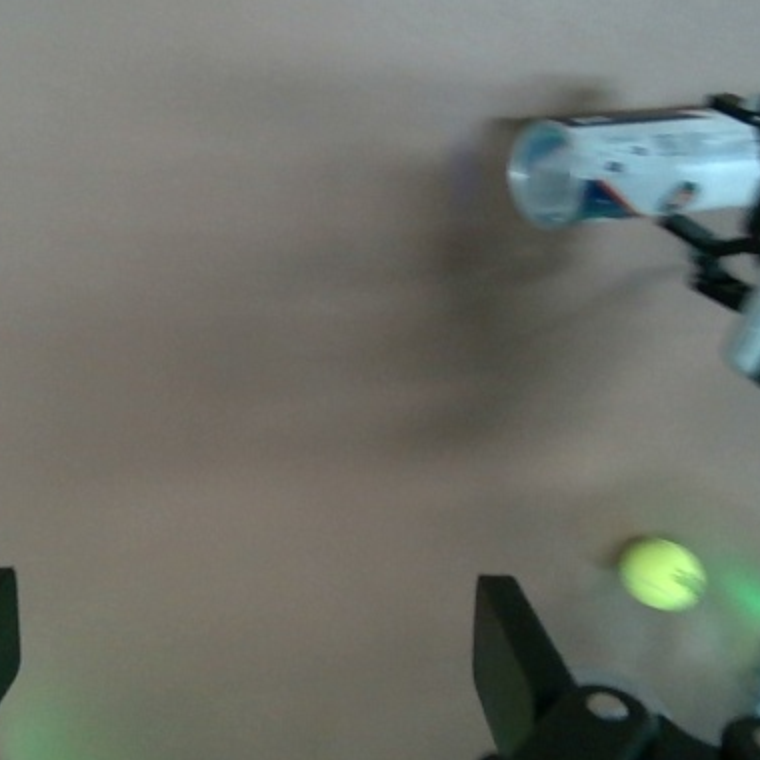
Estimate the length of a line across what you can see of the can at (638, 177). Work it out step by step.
Real size ≈ 6.6 cm
Endpoints: (633, 113), (642, 214)
Size in pixels = √((642 − 633)² + (214 − 113)²) = 101 px
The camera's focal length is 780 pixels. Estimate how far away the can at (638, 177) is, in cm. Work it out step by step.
Distance = focal length × real size / size in pixels = 780 × 6.6 / 101 = 51.0 cm
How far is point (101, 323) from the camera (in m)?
0.516
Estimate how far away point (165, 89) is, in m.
0.474
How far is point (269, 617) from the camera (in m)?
0.661
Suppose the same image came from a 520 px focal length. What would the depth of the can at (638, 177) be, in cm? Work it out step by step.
Distance = focal length × real size / size in pixels = 520 × 6.6 / 101 = 34.0 cm
